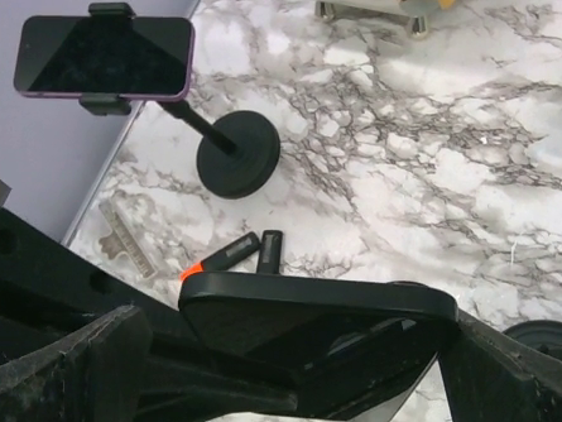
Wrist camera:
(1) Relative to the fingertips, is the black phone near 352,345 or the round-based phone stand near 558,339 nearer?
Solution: The black phone.
